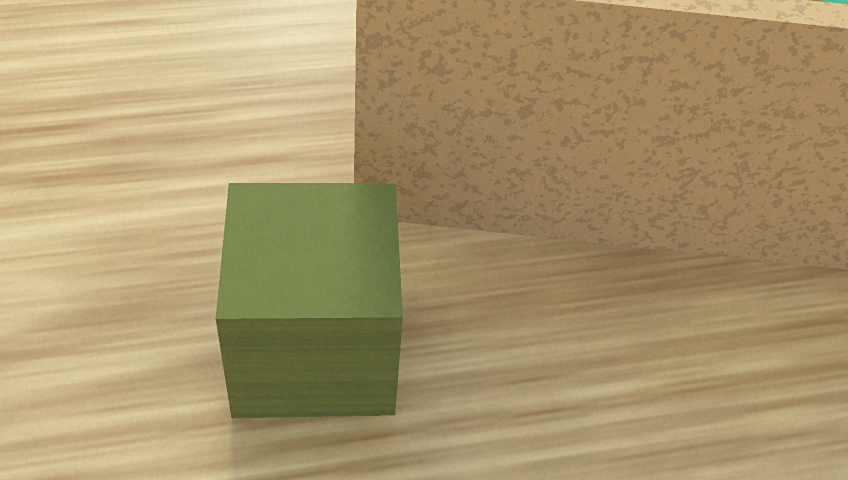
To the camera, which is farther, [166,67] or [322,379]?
[166,67]

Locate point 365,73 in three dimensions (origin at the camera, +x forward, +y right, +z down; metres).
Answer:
(0.229, -0.013, -0.038)

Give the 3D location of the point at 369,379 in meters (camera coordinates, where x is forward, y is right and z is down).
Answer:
(0.215, -0.012, 0.030)

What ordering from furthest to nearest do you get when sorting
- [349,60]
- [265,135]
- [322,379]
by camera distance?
[349,60] > [265,135] > [322,379]

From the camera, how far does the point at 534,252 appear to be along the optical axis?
262 millimetres

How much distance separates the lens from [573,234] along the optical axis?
26.4 cm

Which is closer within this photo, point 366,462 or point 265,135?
point 366,462

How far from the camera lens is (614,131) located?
23.6cm

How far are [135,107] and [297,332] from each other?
4.71 inches

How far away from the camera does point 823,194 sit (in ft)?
0.804

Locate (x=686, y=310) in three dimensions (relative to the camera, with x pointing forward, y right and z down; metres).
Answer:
(0.252, 0.066, 0.018)

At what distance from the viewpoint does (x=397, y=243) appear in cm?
21.1

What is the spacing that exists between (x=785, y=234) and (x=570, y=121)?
0.224 feet

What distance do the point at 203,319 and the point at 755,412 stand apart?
133mm

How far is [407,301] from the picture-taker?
0.816 ft

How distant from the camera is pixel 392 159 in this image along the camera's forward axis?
24.9 cm

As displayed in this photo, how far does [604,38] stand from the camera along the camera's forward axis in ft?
0.708

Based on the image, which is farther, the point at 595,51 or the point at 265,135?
the point at 265,135

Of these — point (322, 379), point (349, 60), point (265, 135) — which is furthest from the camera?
point (349, 60)

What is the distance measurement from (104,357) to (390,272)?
0.247 feet

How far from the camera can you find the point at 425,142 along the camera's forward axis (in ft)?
0.799

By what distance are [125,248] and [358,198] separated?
0.235ft

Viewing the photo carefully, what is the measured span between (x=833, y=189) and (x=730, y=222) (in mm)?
26
